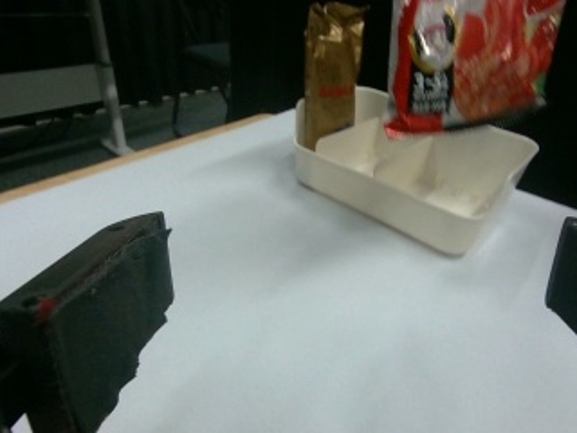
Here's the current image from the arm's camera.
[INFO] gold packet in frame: yes
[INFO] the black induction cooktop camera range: black induction cooktop not visible
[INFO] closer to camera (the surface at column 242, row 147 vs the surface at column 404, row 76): the surface at column 404, row 76
